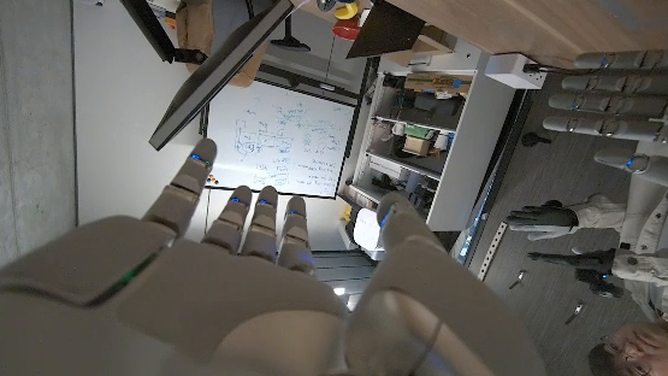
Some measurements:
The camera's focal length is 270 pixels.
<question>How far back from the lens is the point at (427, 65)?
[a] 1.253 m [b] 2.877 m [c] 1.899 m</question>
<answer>c</answer>
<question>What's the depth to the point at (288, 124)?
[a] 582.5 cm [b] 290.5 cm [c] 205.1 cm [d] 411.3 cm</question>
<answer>c</answer>
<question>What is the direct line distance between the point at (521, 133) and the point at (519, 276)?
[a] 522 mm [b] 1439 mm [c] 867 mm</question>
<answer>c</answer>
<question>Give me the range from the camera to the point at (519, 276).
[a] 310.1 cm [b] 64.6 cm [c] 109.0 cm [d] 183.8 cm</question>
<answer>d</answer>
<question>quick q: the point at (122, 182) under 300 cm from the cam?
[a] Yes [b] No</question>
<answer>a</answer>
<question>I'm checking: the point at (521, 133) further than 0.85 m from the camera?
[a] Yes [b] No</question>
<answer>a</answer>
